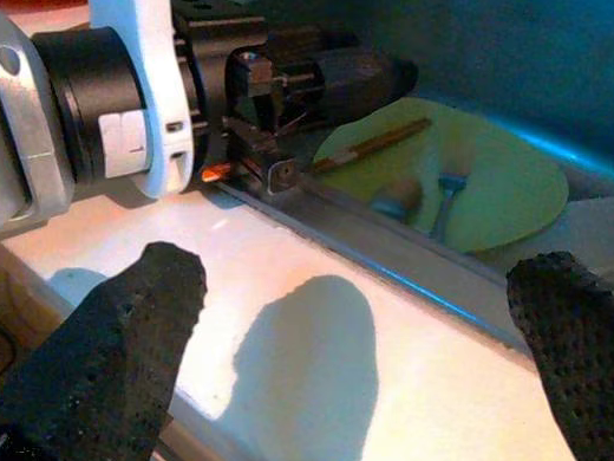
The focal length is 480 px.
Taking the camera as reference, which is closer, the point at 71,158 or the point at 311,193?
the point at 71,158

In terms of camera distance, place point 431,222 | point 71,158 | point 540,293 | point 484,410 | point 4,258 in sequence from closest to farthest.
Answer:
point 540,293 < point 484,410 < point 71,158 < point 4,258 < point 431,222

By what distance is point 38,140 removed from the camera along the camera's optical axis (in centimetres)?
12.7

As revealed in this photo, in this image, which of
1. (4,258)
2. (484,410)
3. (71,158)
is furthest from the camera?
(4,258)

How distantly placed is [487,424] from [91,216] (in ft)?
0.480

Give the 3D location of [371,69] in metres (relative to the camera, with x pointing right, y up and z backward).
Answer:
(0.026, 0.066, -0.192)

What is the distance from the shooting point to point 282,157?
0.544 feet

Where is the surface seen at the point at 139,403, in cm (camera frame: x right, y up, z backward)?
(-2.5, -2.6, -7.3)

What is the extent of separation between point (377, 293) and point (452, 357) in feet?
0.099

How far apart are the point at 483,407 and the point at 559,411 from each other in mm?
40

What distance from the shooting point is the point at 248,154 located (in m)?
0.167

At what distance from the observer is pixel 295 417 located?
0.125 meters

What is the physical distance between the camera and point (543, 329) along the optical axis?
0.289 feet

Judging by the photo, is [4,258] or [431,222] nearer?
[4,258]

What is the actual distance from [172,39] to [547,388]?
0.133m

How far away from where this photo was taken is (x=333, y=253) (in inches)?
6.43

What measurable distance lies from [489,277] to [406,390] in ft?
0.157

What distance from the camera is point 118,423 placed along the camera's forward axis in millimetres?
67

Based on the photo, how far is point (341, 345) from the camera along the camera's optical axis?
13.8cm

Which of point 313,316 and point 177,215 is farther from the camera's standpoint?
point 177,215

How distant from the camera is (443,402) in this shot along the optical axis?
123 mm

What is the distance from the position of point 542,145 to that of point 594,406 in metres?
0.431

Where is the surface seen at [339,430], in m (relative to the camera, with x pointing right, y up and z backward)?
(0.008, -0.052, -0.122)
